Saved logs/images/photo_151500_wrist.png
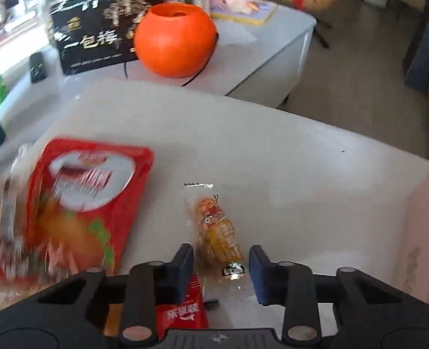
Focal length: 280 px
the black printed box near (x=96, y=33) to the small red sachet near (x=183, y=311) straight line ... 54.8 cm
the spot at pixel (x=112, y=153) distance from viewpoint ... 19.5 cm
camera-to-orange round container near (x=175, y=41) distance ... 41.6 cm
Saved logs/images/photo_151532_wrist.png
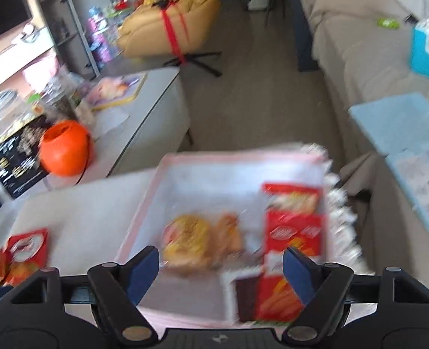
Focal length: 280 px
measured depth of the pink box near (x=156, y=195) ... 32.1 cm
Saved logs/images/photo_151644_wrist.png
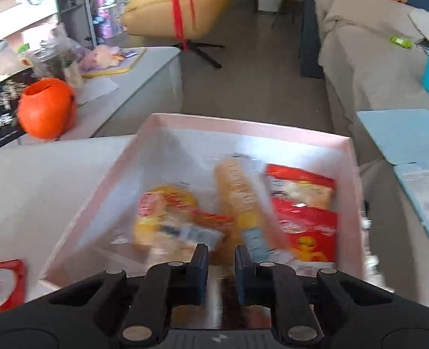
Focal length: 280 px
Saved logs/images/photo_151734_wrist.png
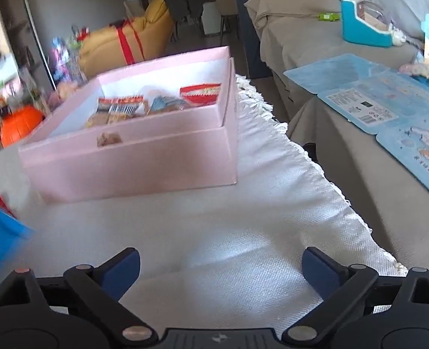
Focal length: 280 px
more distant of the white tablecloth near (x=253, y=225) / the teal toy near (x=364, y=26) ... the teal toy
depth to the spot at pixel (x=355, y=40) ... 75.5 cm
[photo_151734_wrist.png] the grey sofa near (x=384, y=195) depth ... 28.3 cm
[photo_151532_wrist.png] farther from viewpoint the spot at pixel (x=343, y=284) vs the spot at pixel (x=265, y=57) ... the spot at pixel (x=265, y=57)
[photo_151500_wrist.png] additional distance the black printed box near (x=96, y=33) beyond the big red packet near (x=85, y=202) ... 31.5 cm
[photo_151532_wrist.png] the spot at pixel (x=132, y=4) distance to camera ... 329.9 cm
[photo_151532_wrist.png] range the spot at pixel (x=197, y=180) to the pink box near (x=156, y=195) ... 5.8 cm
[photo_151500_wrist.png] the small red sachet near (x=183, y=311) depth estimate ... 13.0 cm
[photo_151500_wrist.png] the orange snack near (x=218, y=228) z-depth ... 15.5 cm
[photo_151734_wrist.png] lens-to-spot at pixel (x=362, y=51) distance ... 69.9 cm
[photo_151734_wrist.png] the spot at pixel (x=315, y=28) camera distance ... 101.9 cm
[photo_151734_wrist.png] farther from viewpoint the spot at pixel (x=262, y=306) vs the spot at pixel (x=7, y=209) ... the spot at pixel (x=7, y=209)
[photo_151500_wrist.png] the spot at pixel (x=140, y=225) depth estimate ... 17.8 cm
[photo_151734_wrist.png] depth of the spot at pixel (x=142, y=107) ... 26.0 cm
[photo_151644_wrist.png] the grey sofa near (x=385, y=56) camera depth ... 84.4 cm
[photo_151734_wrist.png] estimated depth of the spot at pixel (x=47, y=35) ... 251.7 cm
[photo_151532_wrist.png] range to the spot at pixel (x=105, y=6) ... 285.0 cm
